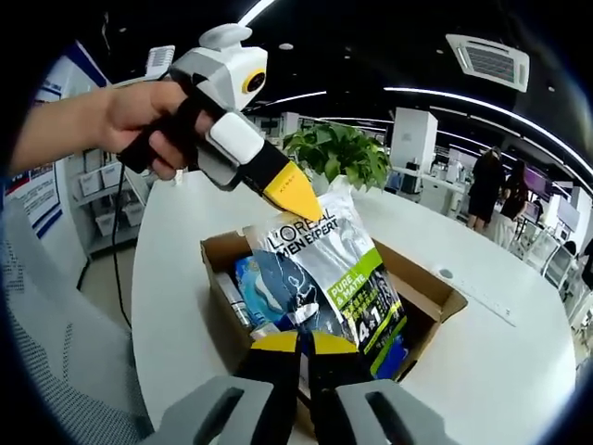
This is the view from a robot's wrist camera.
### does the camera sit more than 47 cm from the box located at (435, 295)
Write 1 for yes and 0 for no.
0

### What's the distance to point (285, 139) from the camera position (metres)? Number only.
0.603

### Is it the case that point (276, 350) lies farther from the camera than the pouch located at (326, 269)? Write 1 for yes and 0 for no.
0

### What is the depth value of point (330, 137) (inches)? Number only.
19.7

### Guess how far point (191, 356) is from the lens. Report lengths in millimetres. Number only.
183

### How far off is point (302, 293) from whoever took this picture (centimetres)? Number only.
12.7

